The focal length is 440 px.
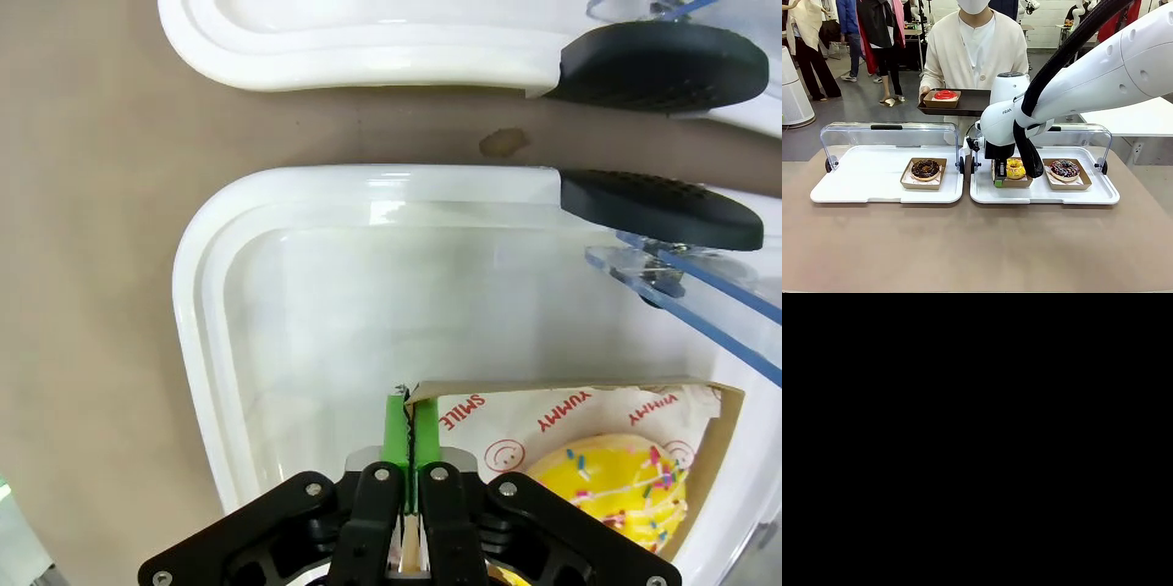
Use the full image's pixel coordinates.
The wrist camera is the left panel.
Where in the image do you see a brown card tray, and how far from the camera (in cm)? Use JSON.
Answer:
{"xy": [574, 409], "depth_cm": 15.9}

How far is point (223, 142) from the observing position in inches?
5.84

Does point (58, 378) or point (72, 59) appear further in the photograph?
point (58, 378)

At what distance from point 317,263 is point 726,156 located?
6.60 inches

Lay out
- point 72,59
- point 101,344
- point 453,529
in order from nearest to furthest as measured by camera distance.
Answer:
point 453,529
point 72,59
point 101,344

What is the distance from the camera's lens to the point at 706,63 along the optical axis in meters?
0.069

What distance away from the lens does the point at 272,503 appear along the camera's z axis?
93 millimetres

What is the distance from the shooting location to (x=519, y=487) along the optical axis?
3.81 inches

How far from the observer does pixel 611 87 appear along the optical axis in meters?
0.102

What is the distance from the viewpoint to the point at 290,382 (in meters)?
0.167

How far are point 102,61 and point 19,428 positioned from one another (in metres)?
0.233

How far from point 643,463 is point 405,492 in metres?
0.100

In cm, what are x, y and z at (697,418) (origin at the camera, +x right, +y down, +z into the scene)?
(13.5, 5.1, 15.9)

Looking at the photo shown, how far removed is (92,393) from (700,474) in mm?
308

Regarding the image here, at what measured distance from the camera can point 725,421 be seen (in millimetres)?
156

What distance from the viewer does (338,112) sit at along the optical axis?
143 millimetres

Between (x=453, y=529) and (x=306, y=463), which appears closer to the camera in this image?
(x=453, y=529)

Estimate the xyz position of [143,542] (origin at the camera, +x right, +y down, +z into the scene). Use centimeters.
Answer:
(-16.3, 15.7, 22.9)
